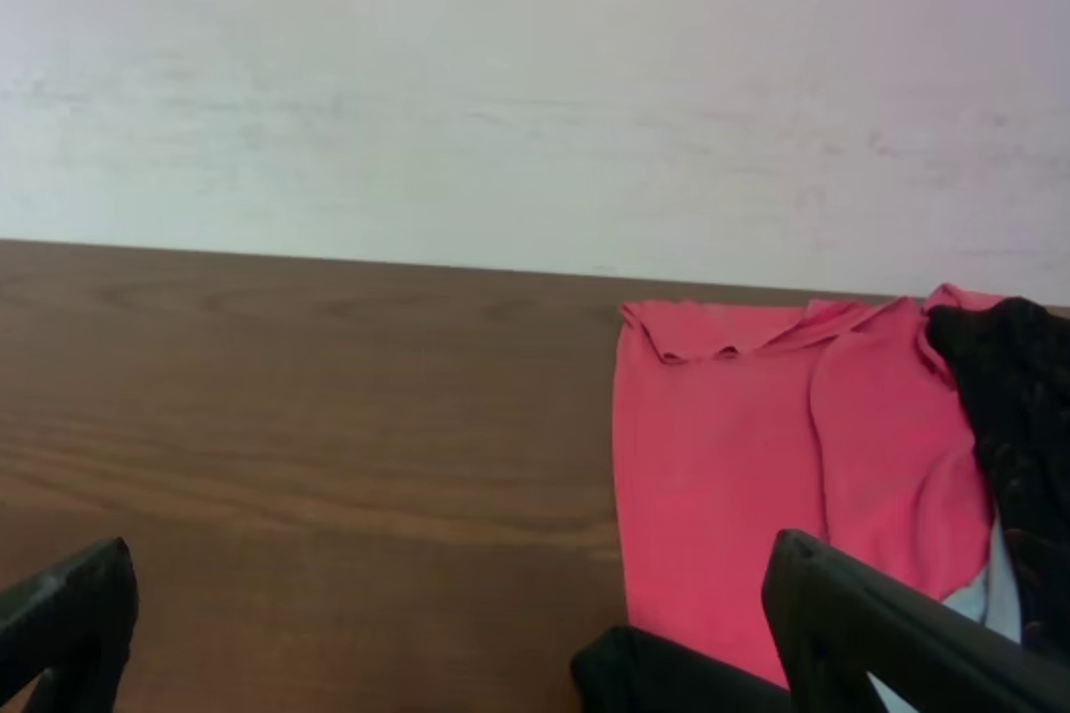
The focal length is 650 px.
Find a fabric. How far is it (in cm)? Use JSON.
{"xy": [791, 426], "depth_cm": 39.9}
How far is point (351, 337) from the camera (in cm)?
49.2
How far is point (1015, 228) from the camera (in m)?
0.543
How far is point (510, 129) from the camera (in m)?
0.543
